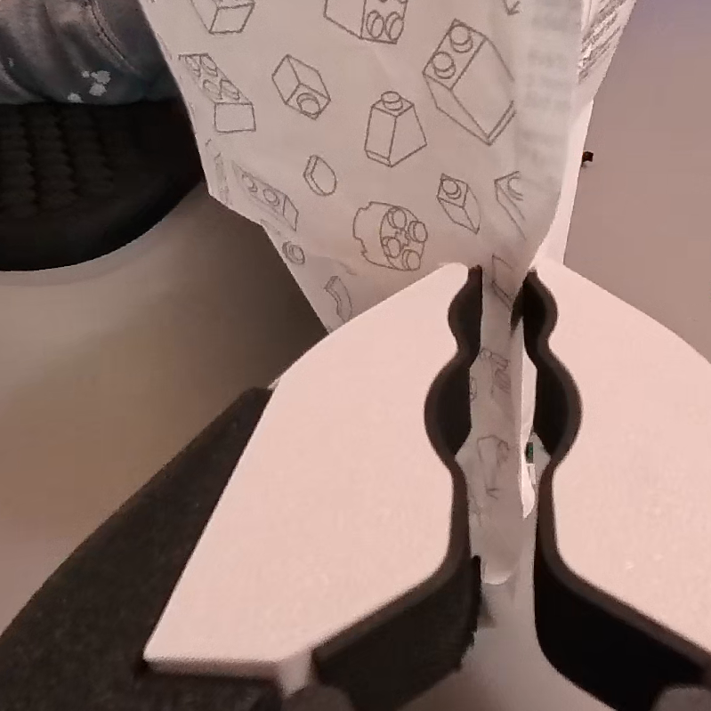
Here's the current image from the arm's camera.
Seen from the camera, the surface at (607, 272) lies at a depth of 274 mm.
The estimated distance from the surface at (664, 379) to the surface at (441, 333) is 33 mm.
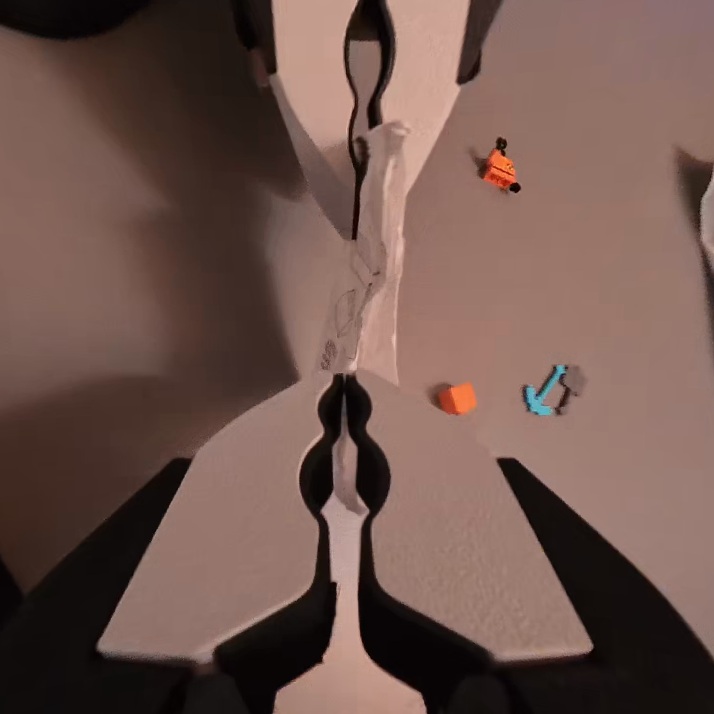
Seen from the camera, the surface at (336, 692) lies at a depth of 199 mm.
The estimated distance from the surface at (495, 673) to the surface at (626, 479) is 268 mm.
